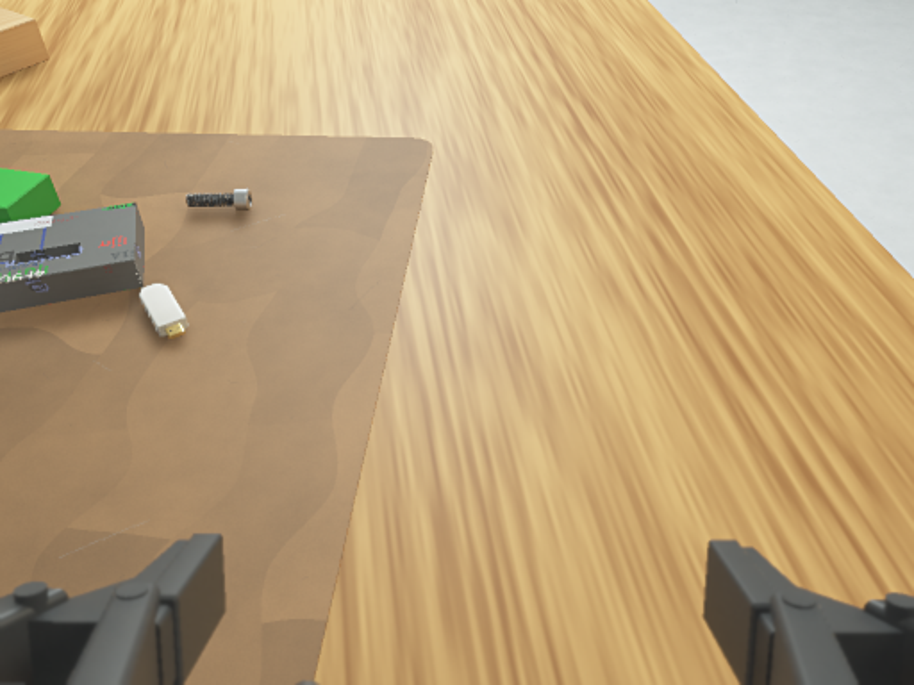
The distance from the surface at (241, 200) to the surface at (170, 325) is 0.108 m.
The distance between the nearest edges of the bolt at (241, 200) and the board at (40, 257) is 0.027 m.
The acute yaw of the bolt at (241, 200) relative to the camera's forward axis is 89°.
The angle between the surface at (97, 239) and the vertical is 90°.
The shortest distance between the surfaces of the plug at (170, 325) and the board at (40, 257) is 0.009 m.
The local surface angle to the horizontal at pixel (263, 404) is 0°.
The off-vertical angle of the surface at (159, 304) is 89°.
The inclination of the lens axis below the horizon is 41°.
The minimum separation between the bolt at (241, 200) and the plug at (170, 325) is 0.074 m.
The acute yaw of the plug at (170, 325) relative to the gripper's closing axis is 57°.
